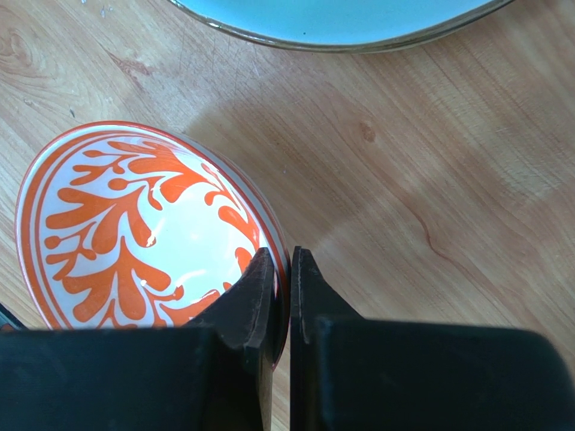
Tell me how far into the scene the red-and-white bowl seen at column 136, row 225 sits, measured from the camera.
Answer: About 0.174 meters from the camera.
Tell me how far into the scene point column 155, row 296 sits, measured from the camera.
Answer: About 0.178 meters from the camera.
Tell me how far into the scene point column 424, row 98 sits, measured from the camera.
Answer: About 0.153 meters from the camera.
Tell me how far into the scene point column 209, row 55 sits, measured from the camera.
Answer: About 0.168 meters from the camera.
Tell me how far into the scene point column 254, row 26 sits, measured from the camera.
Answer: About 0.125 meters from the camera.
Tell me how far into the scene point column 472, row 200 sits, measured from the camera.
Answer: About 0.163 meters from the camera.
